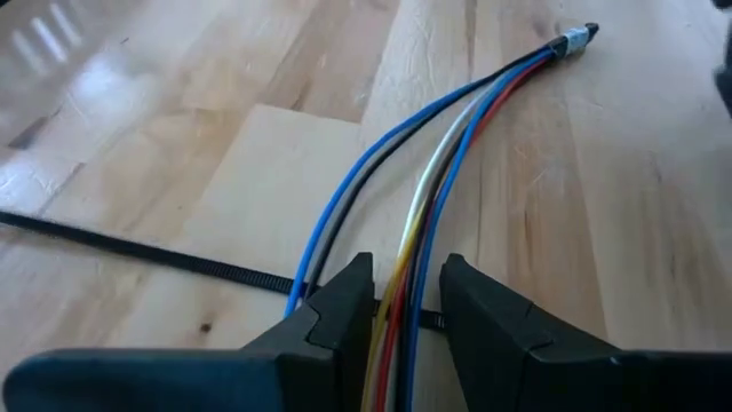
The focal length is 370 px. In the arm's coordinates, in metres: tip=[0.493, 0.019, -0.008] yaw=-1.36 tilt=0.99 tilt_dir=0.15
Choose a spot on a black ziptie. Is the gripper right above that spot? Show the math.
Black ziptie: at (209, 268)
Going straight down, the gripper lands at: (401, 276)
Error right in the image ≈ -0.057 m
Error up in the image ≈ 0.001 m
Image right, in the arm's axes = (cos(yaw), sin(yaw)) = (cos(-1.36), sin(-1.36)) = (0.209, -0.978)
Image up, in the arm's axes = (-sin(yaw), cos(yaw)) = (0.978, 0.209)
Move = error right × image right + error up × image up = -0.057 × (0.209, -0.978) + 0.001 × (0.978, 0.209) = (-0.011, 0.056) m
Target = tip + move = (0.493, 0.019) + (-0.011, 0.056) = (0.482, 0.075) m
Length of the move = √((-0.011)² + 0.056²) = 0.057 m
Lined up (within 0.02 m)? 0.057 ≥ 0.02, so no
